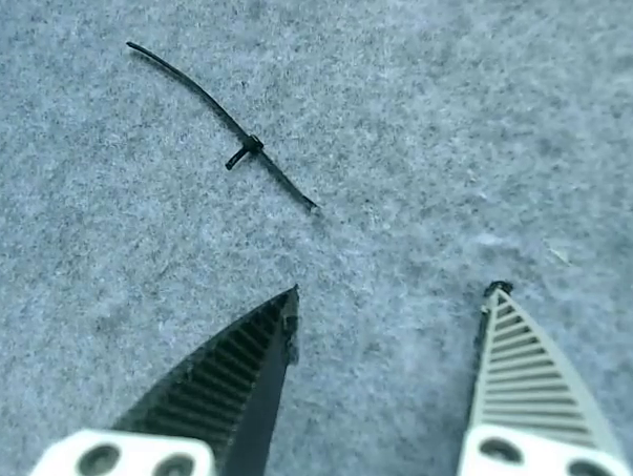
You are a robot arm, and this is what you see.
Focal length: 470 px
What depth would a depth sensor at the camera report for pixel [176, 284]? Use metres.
0.157
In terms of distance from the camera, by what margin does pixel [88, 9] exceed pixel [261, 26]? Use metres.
0.035
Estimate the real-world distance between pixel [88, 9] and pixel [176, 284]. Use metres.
0.129
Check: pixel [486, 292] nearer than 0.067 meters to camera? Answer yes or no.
no
